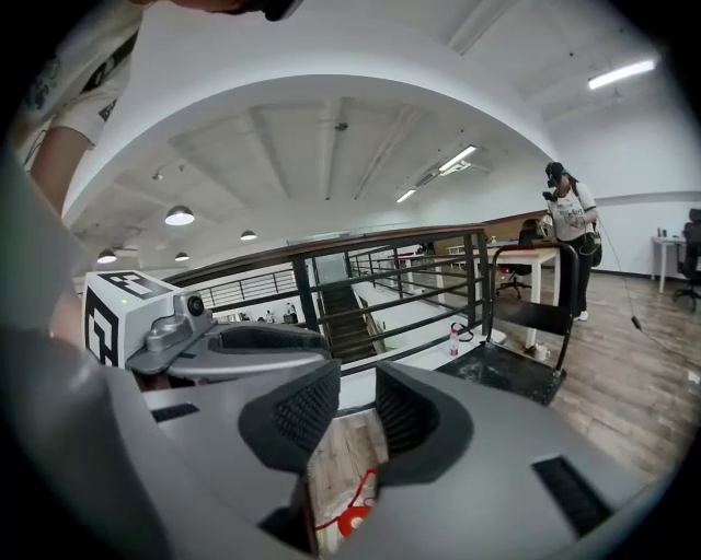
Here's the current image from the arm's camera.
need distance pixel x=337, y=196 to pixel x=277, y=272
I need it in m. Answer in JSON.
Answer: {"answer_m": 4.00}
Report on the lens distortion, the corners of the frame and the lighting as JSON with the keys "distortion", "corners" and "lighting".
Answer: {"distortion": "strong fisheye", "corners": "black", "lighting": "bright indoor lighting"}
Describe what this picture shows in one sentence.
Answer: A fisheye view over a gripper's grey and black jaws shows a bright upper-floor office with a dark railing, a staircase, a black chair, desks and a person standing on the right wearing a cap and a white T-shirt.
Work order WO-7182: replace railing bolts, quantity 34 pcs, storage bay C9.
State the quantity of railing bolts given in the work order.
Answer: The work order lists 34 pcs of railing bolts.
